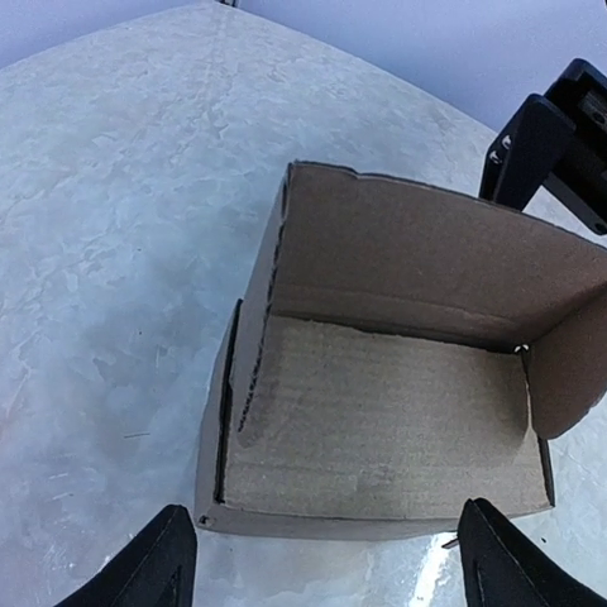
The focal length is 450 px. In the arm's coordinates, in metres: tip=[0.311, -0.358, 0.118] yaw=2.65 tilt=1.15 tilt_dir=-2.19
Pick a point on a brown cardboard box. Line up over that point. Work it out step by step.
Brown cardboard box: pixel (424, 331)
Where the gripper would land: (304, 538)
Offset right in the image ≈ 0.034 m
Offset up in the image ≈ 0.061 m
Image right, in the arm's axes = (cos(yaw), sin(yaw)) = (cos(2.65), sin(2.65)) = (-0.882, 0.472)
Image up, in the arm's axes = (-sin(yaw), cos(yaw)) = (-0.472, -0.882)
Move = offset right * image right + offset up * image up = 0.034 * (-0.882, 0.472) + 0.061 * (-0.472, -0.882) = (-0.059, -0.038) m
New position = tip + move = (0.311, -0.358) + (-0.059, -0.038) = (0.252, -0.396) m
Length of the move = sqrt((-0.059)^2 + (-0.038)^2) = 0.070 m
Already lined up (within 0.02 m)? 0.070 >= 0.02, so no
